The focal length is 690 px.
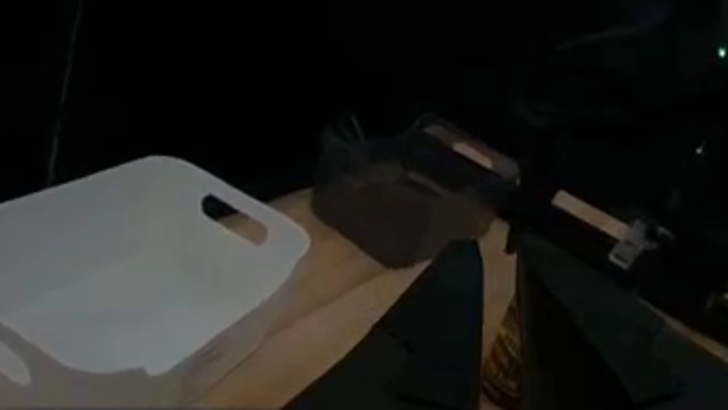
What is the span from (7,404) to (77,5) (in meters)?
1.285

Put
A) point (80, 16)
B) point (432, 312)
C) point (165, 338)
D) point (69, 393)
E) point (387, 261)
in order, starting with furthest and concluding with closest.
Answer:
1. point (80, 16)
2. point (387, 261)
3. point (165, 338)
4. point (69, 393)
5. point (432, 312)

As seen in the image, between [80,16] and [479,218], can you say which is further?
[80,16]

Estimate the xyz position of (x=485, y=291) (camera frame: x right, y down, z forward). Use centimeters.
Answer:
(11.4, 8.0, 64.1)

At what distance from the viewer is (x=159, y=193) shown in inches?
20.05

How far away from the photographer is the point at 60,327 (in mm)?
445

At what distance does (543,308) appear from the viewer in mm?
84

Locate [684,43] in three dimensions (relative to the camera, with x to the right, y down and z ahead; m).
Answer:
(0.167, -0.084, 0.340)

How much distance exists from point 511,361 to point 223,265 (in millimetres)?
224

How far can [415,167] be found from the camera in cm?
82.5

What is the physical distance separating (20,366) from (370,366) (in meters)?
0.313

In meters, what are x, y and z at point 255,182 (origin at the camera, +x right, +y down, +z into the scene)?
(-0.102, -0.023, 0.678)

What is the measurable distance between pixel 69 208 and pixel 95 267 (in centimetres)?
6.0

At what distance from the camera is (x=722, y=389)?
59 mm

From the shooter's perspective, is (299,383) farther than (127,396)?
Yes

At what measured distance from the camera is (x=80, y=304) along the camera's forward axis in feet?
1.538

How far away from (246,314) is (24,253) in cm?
13.6

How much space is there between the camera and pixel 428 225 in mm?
622

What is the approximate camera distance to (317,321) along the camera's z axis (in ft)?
1.749

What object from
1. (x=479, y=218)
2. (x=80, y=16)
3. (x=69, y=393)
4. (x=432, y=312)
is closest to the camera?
(x=432, y=312)

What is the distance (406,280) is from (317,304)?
0.098m

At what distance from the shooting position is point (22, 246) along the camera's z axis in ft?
1.402

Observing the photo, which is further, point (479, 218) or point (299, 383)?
point (479, 218)
